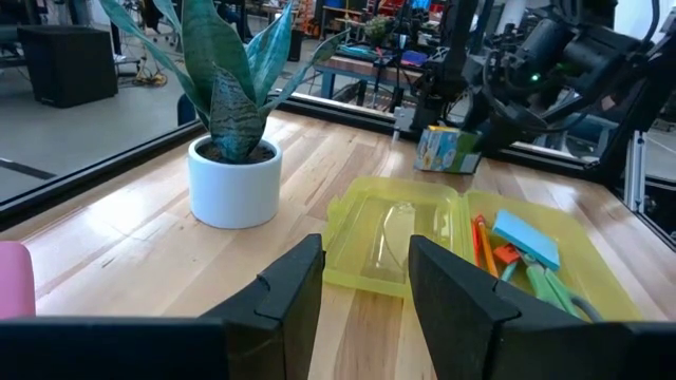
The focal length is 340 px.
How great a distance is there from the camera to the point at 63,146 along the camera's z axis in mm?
2107

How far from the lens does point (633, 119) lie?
0.598 m

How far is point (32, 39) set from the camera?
7.889ft

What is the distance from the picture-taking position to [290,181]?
480 millimetres

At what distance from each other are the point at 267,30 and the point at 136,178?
0.241m

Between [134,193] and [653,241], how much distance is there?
0.698 meters

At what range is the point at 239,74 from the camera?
0.945 feet

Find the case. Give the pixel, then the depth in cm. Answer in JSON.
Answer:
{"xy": [391, 238], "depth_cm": 39.4}

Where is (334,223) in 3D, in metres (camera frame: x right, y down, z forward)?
(-0.007, 0.035, 0.401)

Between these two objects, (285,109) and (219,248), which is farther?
(285,109)

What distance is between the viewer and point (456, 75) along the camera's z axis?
0.613 m

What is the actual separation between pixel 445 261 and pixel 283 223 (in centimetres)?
31.5

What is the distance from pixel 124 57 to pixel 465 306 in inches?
169.54

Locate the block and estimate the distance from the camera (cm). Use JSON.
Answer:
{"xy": [449, 148], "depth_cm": 56.3}

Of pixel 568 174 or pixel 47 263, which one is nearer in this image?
pixel 47 263

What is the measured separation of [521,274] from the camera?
36.2cm

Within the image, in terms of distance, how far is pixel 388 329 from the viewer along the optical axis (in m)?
0.278

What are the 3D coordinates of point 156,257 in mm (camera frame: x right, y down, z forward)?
(-166, 58, 308)

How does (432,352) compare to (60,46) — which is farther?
(60,46)
